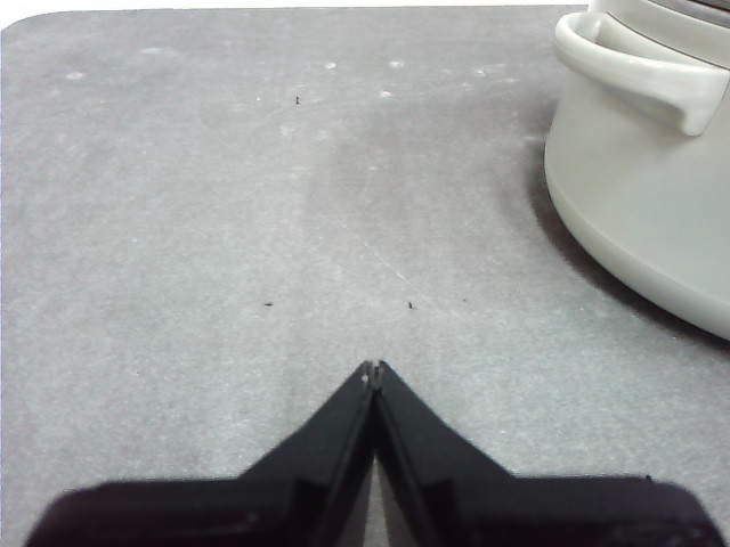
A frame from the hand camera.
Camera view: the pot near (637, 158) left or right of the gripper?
right
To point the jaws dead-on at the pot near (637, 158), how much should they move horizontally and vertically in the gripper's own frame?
right by 0.109 metres and up by 0.040 metres
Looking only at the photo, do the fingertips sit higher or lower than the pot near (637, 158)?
lower
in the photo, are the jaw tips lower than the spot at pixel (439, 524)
no
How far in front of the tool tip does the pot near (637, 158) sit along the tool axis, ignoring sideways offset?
0.117 metres
